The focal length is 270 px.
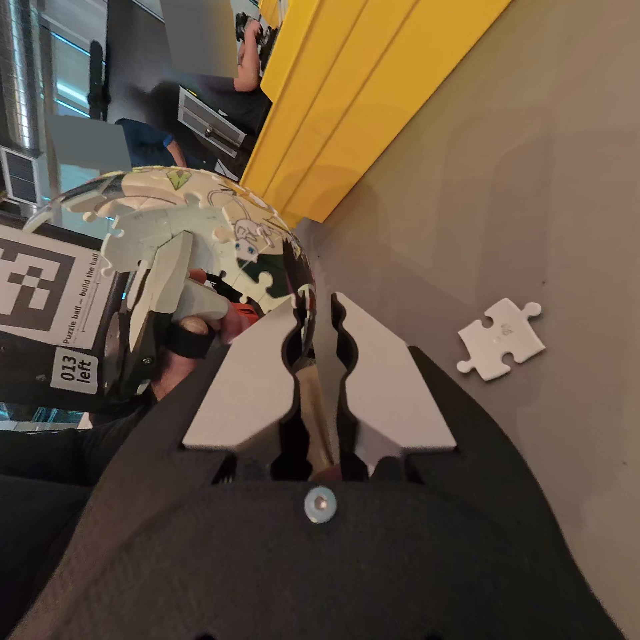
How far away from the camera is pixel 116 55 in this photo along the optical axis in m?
2.376

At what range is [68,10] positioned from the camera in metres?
2.879

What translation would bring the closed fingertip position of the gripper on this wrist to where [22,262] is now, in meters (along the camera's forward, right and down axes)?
(0.332, -0.538, -0.089)

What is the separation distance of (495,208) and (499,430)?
0.390 feet

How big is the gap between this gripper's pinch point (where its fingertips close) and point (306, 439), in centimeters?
14.9

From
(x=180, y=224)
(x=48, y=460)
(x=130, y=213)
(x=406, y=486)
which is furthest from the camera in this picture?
(x=48, y=460)

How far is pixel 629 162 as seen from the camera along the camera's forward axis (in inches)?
3.84

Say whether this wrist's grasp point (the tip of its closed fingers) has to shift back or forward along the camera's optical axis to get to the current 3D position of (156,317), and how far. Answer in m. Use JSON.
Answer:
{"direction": "forward", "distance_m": 0.025}

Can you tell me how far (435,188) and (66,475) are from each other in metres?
0.425

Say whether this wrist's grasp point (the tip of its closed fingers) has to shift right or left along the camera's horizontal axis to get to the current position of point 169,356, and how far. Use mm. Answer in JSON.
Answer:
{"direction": "left", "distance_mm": 116}

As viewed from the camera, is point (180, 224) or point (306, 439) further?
point (306, 439)

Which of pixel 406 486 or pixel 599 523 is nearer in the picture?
pixel 406 486

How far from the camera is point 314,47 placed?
0.172 meters

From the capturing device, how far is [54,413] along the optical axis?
2.711m

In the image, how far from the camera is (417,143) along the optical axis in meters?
0.206

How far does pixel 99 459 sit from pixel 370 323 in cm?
35.1

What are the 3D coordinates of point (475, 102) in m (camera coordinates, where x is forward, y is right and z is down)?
(0.167, 0.096, -0.135)

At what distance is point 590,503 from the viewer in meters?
0.084

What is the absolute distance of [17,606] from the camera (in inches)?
6.19

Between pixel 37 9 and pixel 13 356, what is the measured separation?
16.526 ft

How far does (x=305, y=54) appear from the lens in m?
0.175

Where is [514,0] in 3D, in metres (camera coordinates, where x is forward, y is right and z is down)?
(0.161, 0.117, -0.192)

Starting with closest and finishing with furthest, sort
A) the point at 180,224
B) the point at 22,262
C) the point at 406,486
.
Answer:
the point at 406,486, the point at 180,224, the point at 22,262

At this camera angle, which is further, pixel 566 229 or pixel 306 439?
pixel 306 439

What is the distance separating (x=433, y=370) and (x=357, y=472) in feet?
0.372

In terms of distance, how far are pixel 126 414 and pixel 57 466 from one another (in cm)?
11.5

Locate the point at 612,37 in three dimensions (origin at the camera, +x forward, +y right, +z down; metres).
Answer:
(0.112, 0.122, -0.118)
